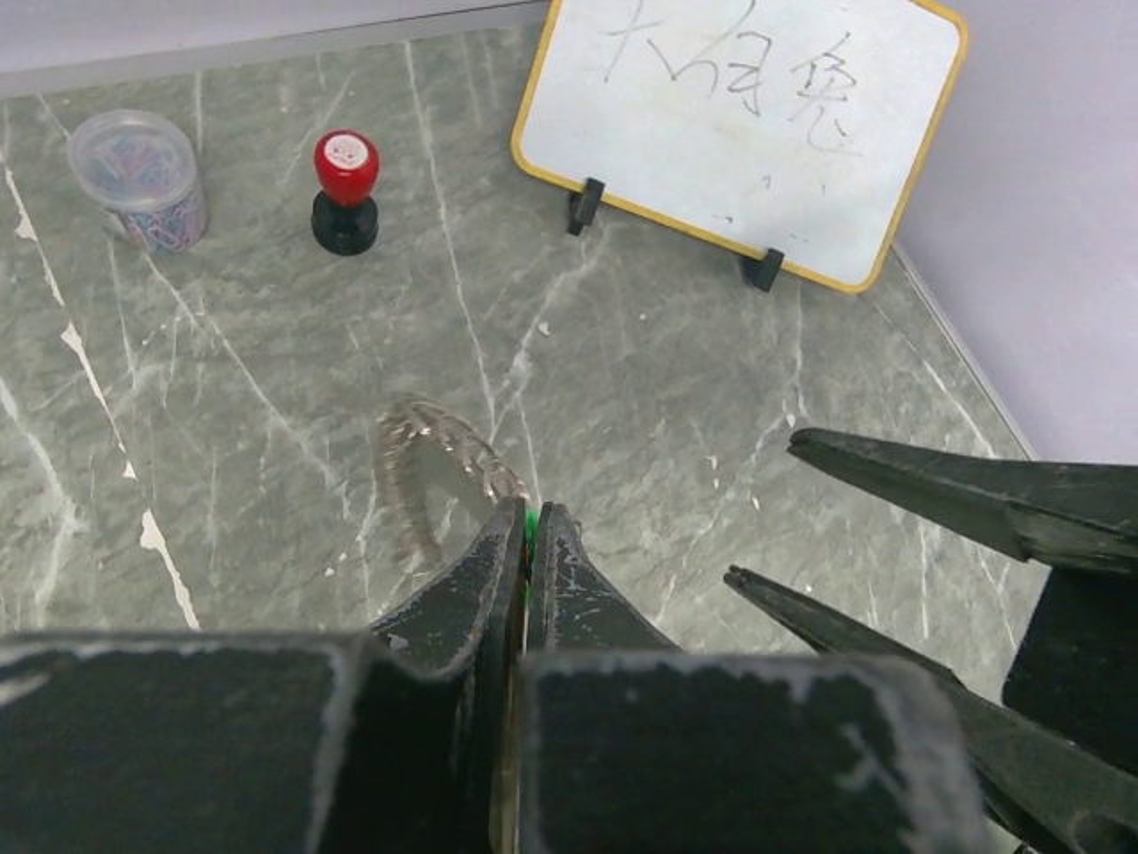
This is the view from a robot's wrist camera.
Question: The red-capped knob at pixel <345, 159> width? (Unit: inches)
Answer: 1.4 in

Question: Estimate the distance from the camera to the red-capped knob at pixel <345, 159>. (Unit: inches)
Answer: 15.1 in

